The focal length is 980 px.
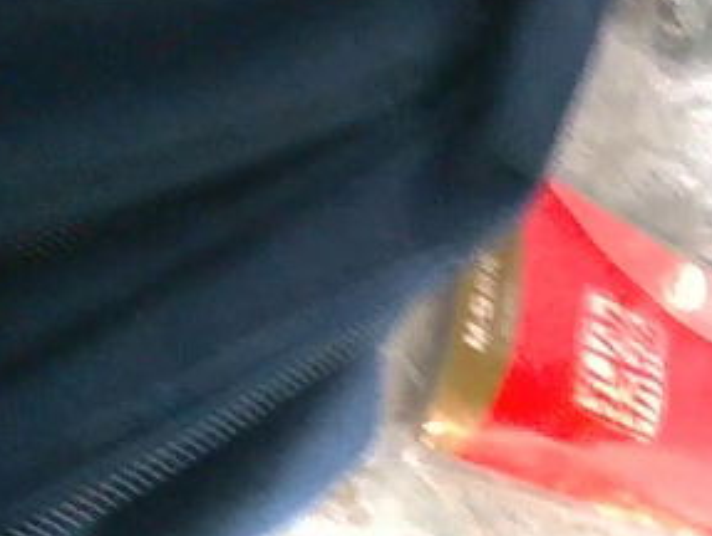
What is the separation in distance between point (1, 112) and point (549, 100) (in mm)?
84

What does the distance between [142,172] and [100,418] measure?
0.032 meters

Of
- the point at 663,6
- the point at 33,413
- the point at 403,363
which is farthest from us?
the point at 663,6

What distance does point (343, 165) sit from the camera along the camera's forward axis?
0.148 meters

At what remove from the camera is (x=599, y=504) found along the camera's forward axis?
267mm

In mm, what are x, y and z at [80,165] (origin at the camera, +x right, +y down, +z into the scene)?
(-34, -12, 124)

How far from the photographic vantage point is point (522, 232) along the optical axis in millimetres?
254

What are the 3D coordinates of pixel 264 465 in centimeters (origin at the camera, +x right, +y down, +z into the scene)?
(-1.3, 2.9, 14.0)

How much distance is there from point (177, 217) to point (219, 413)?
0.091 ft

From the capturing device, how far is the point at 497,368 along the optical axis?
0.241 meters

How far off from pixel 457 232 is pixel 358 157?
1.9 centimetres

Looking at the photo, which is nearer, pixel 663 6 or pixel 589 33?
pixel 589 33

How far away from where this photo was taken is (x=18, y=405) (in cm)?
11.8

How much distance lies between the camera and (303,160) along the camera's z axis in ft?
0.475

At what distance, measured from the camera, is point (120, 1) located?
0.125 meters

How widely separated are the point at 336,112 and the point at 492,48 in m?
0.034

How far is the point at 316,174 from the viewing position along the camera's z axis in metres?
0.146

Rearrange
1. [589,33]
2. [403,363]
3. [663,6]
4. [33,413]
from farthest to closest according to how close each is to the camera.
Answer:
[663,6]
[403,363]
[589,33]
[33,413]

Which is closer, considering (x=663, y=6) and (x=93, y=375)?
(x=93, y=375)

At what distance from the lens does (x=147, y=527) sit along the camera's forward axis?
0.436 feet

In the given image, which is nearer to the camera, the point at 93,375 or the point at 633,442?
the point at 93,375

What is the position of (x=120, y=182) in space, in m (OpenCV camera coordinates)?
(-0.030, -0.011, 0.127)
